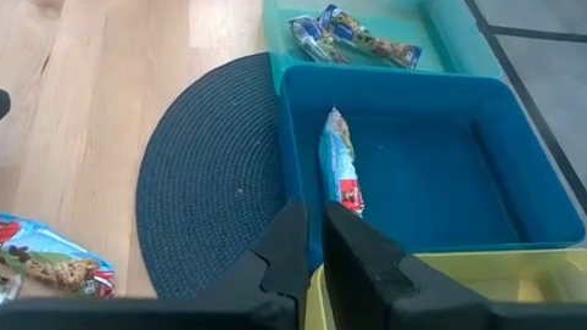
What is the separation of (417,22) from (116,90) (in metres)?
0.435

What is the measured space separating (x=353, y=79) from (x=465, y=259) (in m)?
0.201

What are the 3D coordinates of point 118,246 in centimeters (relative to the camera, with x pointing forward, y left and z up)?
(32.1, 14.6, -6.8)

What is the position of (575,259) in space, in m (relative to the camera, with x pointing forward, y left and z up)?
(0.362, -0.251, -0.085)

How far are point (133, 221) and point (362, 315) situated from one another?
305mm

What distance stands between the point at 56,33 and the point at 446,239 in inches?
18.74

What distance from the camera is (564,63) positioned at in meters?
2.429

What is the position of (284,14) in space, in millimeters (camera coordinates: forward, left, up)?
(532, 13, 207)

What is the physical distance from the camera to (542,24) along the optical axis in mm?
2623

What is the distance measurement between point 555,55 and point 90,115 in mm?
2825

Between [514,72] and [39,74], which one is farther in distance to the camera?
[514,72]

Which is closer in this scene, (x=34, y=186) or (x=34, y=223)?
(x=34, y=223)

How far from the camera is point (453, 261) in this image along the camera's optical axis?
33.2cm

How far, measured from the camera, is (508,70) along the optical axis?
2.248 metres

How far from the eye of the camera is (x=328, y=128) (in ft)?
1.356

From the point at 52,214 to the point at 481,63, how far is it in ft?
1.592

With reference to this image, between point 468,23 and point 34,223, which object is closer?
point 34,223

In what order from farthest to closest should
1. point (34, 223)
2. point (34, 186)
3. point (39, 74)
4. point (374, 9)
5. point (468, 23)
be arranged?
point (374, 9) > point (468, 23) > point (39, 74) > point (34, 186) > point (34, 223)

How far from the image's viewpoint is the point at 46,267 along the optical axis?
0.278 metres

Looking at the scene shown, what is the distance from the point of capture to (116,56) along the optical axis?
16.69 inches

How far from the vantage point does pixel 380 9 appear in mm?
574

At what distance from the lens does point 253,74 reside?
1.497 feet

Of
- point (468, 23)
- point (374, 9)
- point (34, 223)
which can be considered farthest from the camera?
point (374, 9)
